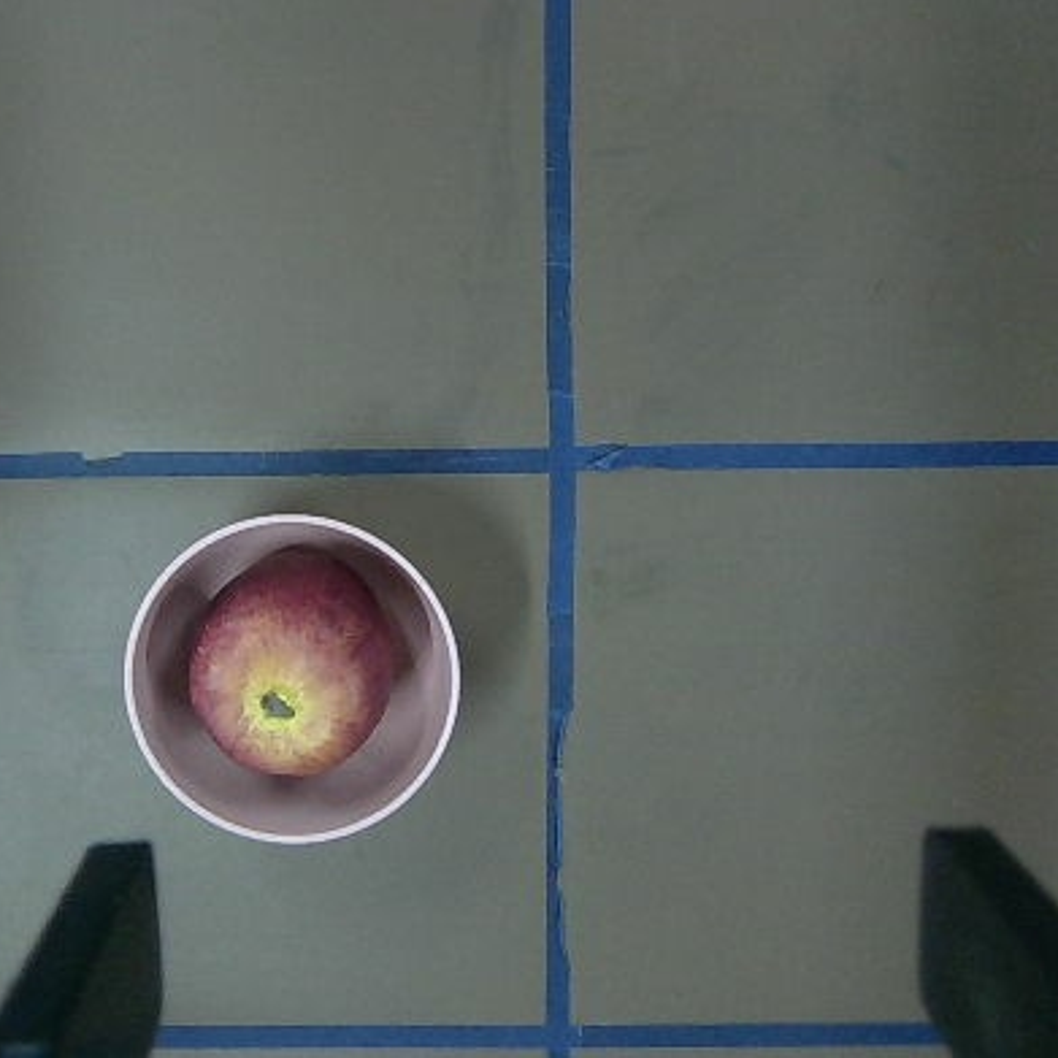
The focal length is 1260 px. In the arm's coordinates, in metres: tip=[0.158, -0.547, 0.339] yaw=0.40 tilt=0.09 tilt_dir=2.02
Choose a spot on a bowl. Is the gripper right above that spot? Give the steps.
Bowl: at (266, 807)
Going straight down, the gripper lands at: (481, 548)
Gap right in the picture ≈ -0.082 m
Gap up in the picture ≈ -0.091 m
Picture right, in the arm's axes = (cos(yaw), sin(yaw)) = (cos(0.40), sin(0.40)) = (0.921, 0.389)
Picture up, in the arm's axes = (-sin(yaw), cos(yaw)) = (-0.389, 0.921)
Move = gap right × picture right + gap up × picture up = -0.082 × (0.921, 0.389) + (-0.091) × (-0.389, 0.921) = (-0.040, -0.116) m
Goal = tip + move = (0.158, -0.547) + (-0.040, -0.116) = (0.118, -0.663) m
Distance to move = √((-0.040)² + (-0.116)²) = 0.123 m
Lined up (within 0.02 m)? 0.123 ≥ 0.02, so no
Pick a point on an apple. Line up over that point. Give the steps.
Apple: at (290, 677)
Going straight down, the gripper lands at: (481, 548)
Gap right in the picture ≈ -0.067 m
Gap up in the picture ≈ -0.036 m
Picture right, in the arm's axes = (cos(yaw), sin(yaw)) = (cos(0.40), sin(0.40)) = (0.921, 0.389)
Picture up, in the arm's axes = (-sin(yaw), cos(yaw)) = (-0.389, 0.921)
Move = gap right × picture right + gap up × picture up = -0.067 × (0.921, 0.389) + (-0.036) × (-0.389, 0.921) = (-0.048, -0.059) m
Goal = tip + move = (0.158, -0.547) + (-0.048, -0.059) = (0.110, -0.606) m
Distance to move = √((-0.048)² + (-0.059)²) = 0.076 m
Lined up before the move (within 0.02 m)? 0.076 ≥ 0.02, so no
